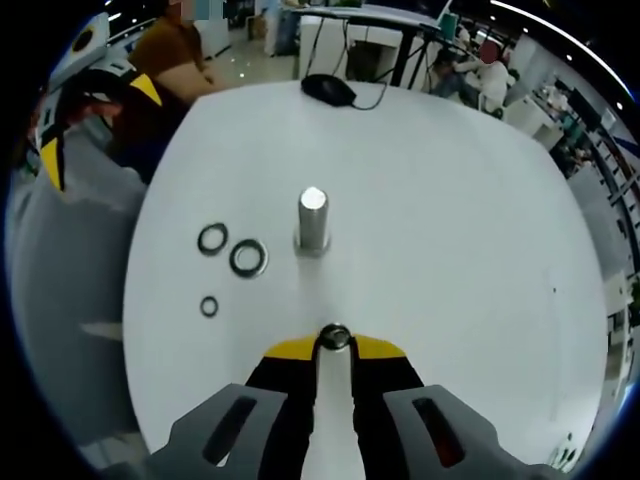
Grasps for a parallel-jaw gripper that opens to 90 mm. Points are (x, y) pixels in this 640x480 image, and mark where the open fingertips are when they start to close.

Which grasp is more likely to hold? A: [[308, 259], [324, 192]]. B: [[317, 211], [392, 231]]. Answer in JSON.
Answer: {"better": "A", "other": "finger_hits_object"}

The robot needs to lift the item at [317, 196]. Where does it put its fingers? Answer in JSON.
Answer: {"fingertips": [[285, 220], [339, 229]]}

